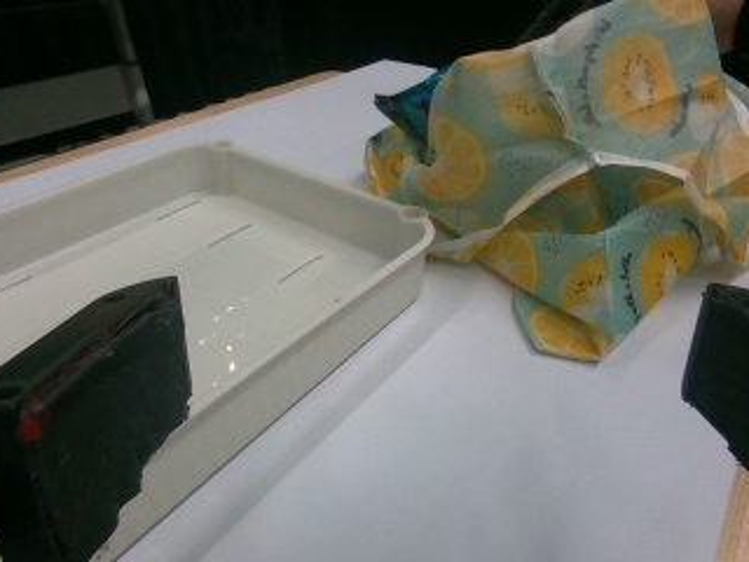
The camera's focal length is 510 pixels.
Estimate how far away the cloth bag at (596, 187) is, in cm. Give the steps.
Real size: about 14.1 cm
Edges: (511, 50), (662, 293)
Apparent size = sqrt((662 - 511)^2 + (293 - 50)^2) = 286 px
Distance from the camera = focal length * real size / apparent size = 510 * 14.1 / 286 = 25.1 cm
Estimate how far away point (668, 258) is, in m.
0.25
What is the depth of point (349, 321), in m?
0.23
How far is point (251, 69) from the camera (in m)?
1.86
